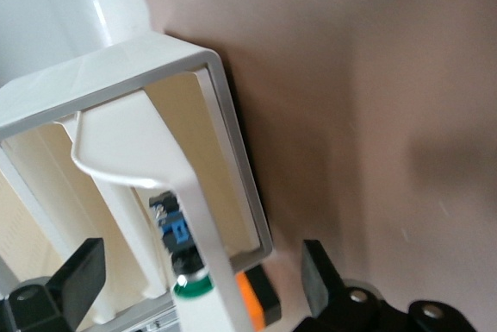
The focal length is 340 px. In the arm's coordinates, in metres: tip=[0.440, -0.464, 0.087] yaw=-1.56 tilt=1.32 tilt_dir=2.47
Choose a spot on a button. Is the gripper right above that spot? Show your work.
Button: pixel (189, 287)
Going straight down, the gripper lands at: (364, 187)
Gap right in the image ≈ -0.010 m
Gap up in the image ≈ -0.093 m
Image right, in the arm's axes = (cos(yaw), sin(yaw)) = (cos(-1.56), sin(-1.56)) = (0.011, -1.000)
Image up, in the arm's axes = (-sin(yaw), cos(yaw)) = (1.000, 0.011)
Move = gap right × image right + gap up × image up = -0.010 × (0.011, -1.000) + (-0.093) × (1.000, 0.011) = (-0.093, 0.009) m
Goal = tip + move = (0.440, -0.464) + (-0.093, 0.009) = (0.347, -0.455) m
Distance to move = √((-0.093)² + 0.009²) = 0.093 m
Lined up (within 0.02 m)? 0.093 ≥ 0.02, so no
